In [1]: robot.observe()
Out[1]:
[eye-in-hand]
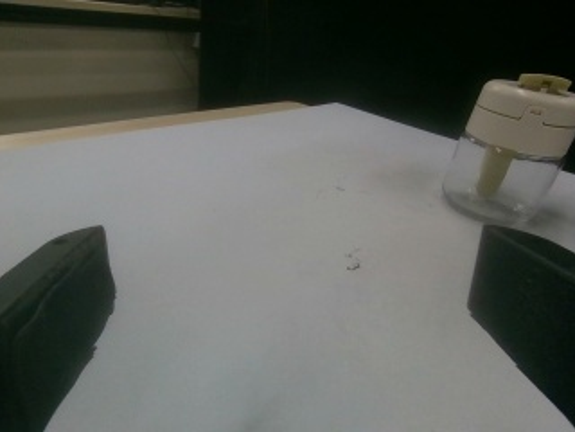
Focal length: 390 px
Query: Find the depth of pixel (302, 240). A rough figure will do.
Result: Estimated at 12 inches.
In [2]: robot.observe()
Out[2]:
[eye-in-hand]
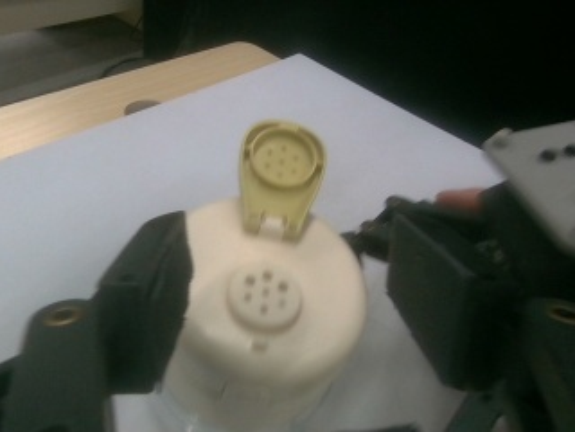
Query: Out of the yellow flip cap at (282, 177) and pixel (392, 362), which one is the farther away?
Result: Pixel (392, 362) is further.
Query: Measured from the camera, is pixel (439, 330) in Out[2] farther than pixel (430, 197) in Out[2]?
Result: no
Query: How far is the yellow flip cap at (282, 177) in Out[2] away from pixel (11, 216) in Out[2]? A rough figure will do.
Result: About 9 inches apart.
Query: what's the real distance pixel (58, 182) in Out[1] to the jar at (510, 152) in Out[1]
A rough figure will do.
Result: Estimated: 15 inches.
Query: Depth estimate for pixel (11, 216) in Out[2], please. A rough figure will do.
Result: I'd say 11 inches.
